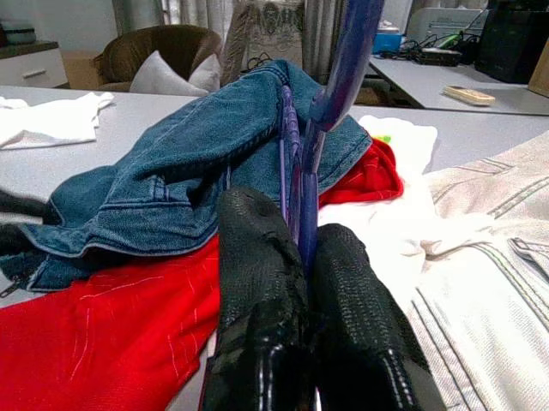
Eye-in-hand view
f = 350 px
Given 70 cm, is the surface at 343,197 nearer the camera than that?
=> Yes.
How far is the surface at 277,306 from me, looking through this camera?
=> 5.7 cm.
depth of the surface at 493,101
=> 75.8 cm.
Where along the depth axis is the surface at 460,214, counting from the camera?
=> 29.3 cm.
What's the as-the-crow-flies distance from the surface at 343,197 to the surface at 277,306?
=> 23.2 cm.
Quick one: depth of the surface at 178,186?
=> 22.8 cm.
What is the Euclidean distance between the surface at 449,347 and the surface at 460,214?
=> 16.0 cm.
